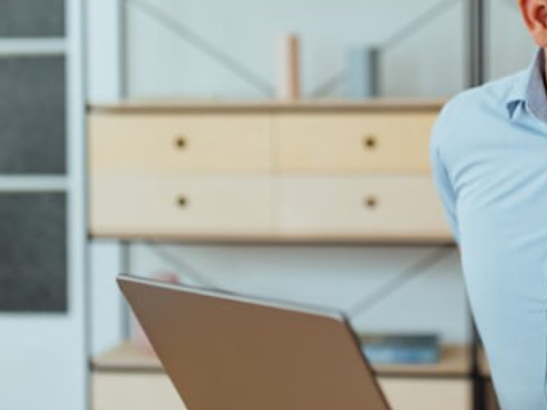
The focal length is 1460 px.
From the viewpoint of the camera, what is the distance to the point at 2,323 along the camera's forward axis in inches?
180

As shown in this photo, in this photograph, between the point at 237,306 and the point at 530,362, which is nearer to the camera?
the point at 237,306

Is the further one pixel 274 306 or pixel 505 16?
pixel 505 16

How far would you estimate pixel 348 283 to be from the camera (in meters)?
4.28

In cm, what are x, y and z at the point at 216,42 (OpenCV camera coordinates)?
(-17, -48, 432)

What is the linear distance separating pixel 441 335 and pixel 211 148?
3.02 ft

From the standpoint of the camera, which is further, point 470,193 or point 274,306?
point 470,193

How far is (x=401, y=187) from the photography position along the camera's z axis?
12.3ft

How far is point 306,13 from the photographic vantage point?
4270mm

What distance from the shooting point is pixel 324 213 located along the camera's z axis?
3.81 metres

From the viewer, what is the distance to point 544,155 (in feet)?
5.84

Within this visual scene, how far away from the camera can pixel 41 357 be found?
4540 mm

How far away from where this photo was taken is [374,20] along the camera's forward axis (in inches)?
166

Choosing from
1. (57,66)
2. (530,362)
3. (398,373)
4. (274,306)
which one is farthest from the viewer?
(57,66)

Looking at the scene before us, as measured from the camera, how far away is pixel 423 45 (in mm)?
4187

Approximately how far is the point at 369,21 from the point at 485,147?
2405 mm

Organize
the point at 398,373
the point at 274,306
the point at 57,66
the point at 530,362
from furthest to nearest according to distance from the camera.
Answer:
1. the point at 57,66
2. the point at 398,373
3. the point at 530,362
4. the point at 274,306

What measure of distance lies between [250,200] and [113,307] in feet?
2.62

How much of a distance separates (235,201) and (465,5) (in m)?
0.90

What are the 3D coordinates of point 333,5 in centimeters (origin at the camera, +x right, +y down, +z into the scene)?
(18, -58, 425)

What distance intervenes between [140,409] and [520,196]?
91.4 inches

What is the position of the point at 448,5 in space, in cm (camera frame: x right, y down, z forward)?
(50, -57, 415)

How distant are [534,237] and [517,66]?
237 centimetres
